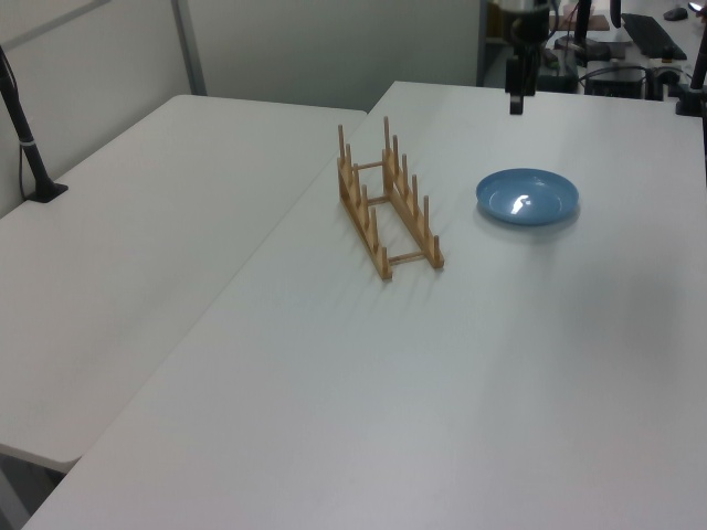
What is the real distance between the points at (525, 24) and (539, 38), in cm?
3.5
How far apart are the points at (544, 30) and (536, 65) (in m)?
0.09
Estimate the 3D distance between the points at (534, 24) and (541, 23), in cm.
1.4
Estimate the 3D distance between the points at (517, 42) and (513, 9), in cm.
5.5
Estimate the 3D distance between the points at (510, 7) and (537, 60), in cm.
12.0
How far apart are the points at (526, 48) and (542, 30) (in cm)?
3.7
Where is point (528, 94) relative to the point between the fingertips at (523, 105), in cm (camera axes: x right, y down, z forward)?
1.8, -2.7, 3.0
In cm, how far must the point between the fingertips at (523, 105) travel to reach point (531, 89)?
4.6
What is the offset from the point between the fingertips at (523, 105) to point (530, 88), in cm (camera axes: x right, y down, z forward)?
2.0, -3.6, 2.3
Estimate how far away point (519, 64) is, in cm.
109.9
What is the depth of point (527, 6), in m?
1.07
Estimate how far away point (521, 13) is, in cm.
109.1
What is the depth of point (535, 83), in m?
1.22
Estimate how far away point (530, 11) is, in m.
1.09
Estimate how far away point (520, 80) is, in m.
1.11
